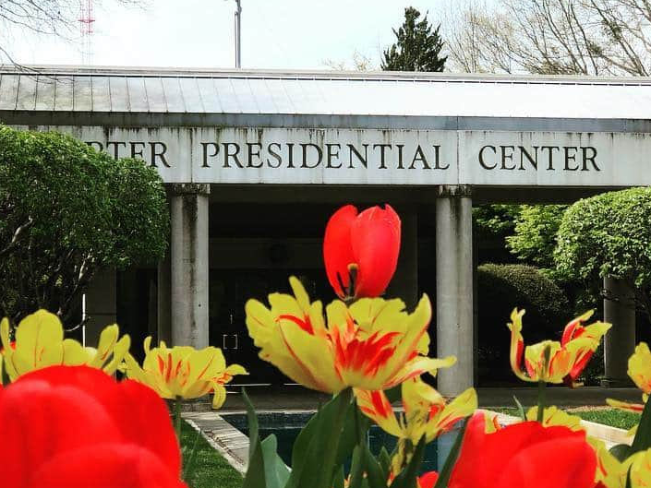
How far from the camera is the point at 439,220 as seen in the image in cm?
1692

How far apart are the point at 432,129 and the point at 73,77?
21.2 ft

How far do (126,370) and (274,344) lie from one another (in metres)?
0.47

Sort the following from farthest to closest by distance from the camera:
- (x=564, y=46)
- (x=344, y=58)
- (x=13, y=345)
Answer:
(x=344, y=58) > (x=564, y=46) > (x=13, y=345)

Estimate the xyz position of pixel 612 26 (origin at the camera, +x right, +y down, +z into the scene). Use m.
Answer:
(7.94, -6.03, 30.16)

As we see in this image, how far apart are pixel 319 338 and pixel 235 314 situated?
71.6ft

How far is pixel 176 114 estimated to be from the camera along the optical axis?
1626 cm

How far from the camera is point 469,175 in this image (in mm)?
16769

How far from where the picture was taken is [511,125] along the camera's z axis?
1688 centimetres

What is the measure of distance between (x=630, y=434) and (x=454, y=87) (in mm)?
19517

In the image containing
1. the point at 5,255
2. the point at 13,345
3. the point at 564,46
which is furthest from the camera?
the point at 564,46

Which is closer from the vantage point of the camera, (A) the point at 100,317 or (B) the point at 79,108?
(B) the point at 79,108

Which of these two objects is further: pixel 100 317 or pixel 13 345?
pixel 100 317

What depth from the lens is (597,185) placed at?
55.6 feet

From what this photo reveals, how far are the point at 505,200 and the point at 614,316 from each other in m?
3.73

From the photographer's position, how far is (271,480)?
3.84 ft

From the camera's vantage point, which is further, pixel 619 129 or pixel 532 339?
pixel 532 339

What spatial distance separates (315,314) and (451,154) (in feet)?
52.5

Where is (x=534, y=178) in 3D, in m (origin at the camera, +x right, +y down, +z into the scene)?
(3.24, -1.02, 16.89)

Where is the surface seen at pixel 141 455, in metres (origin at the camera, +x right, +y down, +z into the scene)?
(-0.08, 0.09, 0.48)

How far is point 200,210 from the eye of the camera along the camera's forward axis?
16370 mm

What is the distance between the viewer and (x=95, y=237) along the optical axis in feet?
40.9

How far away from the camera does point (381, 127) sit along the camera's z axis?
16.6 metres
